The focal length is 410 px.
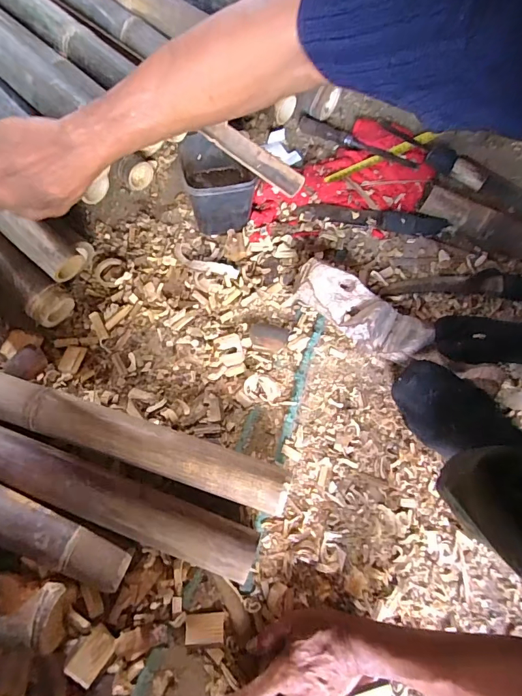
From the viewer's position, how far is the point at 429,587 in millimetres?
520

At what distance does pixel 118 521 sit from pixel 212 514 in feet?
0.36

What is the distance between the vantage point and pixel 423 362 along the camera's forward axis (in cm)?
56.0

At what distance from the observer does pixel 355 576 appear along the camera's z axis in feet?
1.71

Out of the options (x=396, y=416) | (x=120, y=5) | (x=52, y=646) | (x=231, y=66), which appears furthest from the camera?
(x=120, y=5)

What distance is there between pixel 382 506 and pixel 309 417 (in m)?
0.15

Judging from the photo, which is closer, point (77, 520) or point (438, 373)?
point (77, 520)

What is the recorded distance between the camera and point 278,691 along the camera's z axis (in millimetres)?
438

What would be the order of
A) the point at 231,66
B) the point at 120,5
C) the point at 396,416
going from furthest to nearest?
the point at 120,5
the point at 396,416
the point at 231,66

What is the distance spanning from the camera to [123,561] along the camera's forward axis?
1.578 feet

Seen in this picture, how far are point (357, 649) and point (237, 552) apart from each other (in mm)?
163

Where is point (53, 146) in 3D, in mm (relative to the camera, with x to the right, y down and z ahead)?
(-202, -196, 398)

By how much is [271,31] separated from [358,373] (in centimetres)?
44.4

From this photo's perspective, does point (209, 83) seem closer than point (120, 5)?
Yes

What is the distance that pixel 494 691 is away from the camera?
33.6cm

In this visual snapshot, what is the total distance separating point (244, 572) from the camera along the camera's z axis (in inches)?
18.58

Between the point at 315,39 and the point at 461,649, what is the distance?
0.53 m

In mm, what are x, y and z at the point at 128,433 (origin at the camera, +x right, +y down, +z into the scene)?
(-168, 109, 521)

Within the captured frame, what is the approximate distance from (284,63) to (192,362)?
1.350 ft

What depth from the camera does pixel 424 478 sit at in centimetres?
56.8

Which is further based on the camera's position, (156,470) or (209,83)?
(156,470)

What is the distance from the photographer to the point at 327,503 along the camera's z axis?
554mm

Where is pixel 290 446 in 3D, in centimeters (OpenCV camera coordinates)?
(4.1, 14.0, 58.3)
